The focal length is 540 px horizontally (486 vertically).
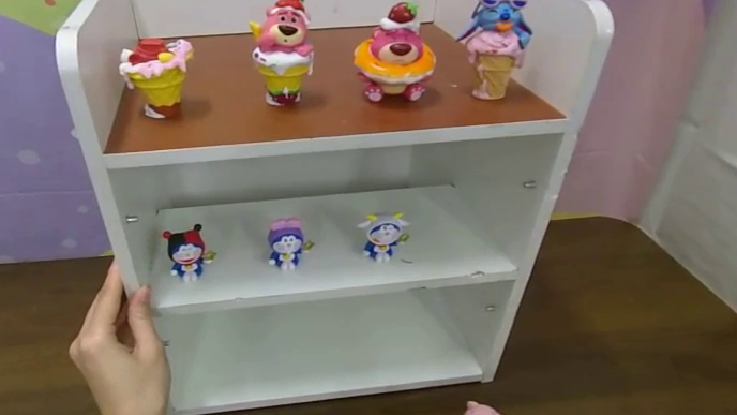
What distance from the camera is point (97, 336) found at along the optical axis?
0.336 meters

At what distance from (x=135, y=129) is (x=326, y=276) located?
0.653ft

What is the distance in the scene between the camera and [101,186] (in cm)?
31.3

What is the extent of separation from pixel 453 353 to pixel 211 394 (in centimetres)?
24.6

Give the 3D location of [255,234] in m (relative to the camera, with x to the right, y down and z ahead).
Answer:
(-0.102, 0.027, 0.479)

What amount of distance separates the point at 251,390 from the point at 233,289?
0.150m

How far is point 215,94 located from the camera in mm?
380

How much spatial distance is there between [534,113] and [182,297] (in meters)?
0.300

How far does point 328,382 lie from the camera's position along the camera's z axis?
1.731 feet

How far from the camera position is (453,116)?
0.387m

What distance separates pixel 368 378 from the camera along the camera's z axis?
1.772 ft

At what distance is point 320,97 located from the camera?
0.392m

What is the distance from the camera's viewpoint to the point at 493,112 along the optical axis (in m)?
0.394

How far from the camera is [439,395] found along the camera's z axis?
1.776 ft

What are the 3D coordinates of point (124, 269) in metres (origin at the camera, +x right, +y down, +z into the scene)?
(-0.174, 0.050, 0.365)

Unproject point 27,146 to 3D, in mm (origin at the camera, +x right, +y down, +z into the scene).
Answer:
(-376, -74, 544)
